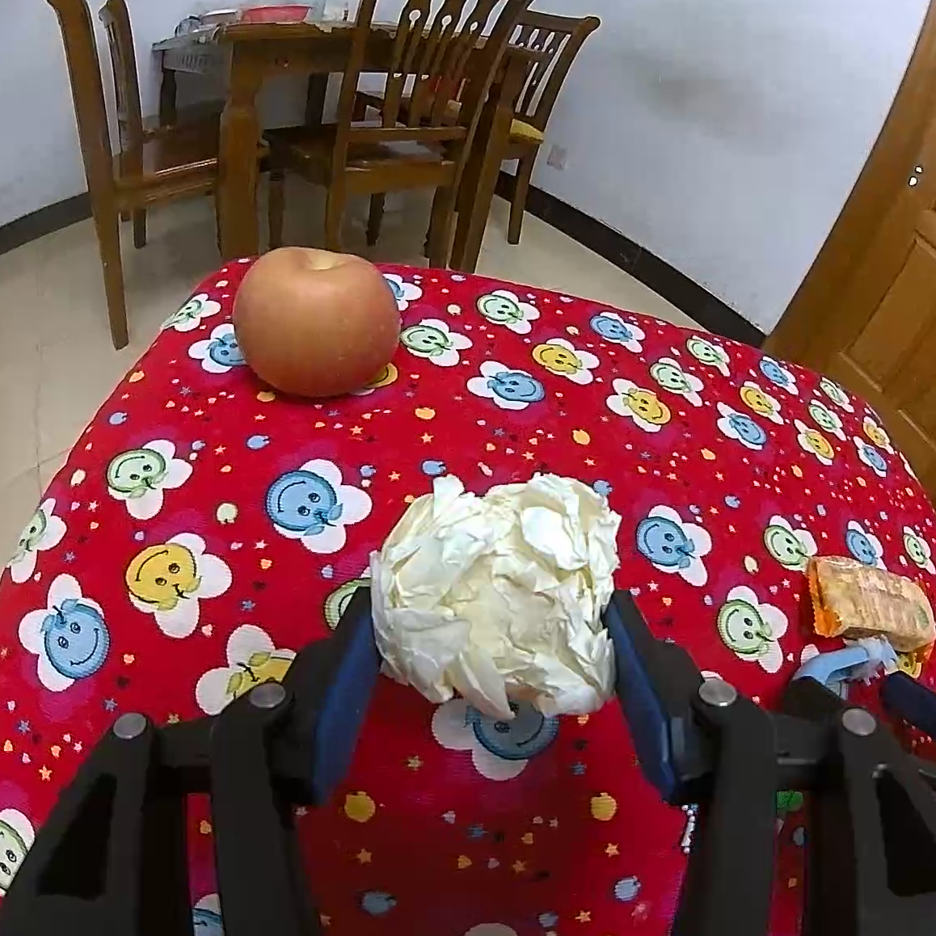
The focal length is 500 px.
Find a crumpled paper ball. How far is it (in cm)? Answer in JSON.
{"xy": [498, 592], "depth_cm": 9.7}
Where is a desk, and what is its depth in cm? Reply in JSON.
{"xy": [424, 440], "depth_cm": 20.8}
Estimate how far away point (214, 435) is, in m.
0.183
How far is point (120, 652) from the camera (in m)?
0.116
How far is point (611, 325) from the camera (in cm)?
31.1
